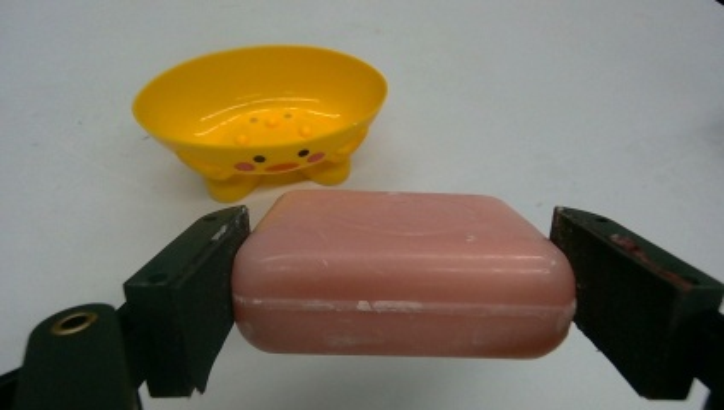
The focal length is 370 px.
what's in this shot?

A dark gripper holds a pink bar of soap over a white surface, with a yellow soap dish with a cartoon face behind it.

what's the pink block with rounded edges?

It's a bar of soap.

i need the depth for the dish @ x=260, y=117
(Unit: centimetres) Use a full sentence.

The camera depth at the dish @ x=260, y=117 is 22.1 centimeters.

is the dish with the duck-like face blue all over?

No, that dish is yellow.

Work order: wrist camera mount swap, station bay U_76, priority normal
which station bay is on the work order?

U_76

